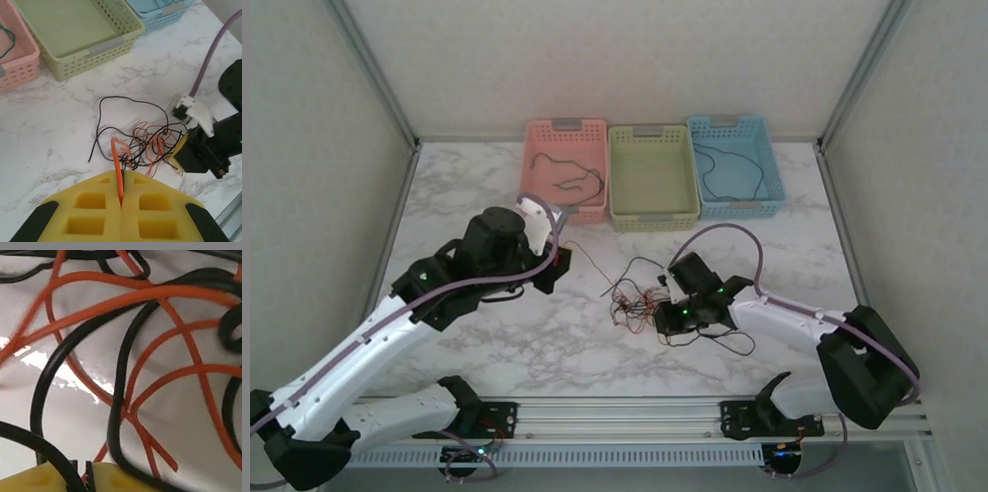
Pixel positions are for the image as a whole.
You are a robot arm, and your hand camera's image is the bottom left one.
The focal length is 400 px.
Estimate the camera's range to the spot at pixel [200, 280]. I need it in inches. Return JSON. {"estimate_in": 3.8}
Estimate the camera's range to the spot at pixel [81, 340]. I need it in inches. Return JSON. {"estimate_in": 4.4}
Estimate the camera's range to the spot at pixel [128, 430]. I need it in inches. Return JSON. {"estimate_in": 4.7}
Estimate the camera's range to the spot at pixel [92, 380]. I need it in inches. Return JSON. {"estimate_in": 4.6}
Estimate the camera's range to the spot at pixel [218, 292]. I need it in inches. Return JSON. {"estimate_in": 3.6}
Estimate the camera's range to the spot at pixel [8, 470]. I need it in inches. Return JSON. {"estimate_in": 5.4}
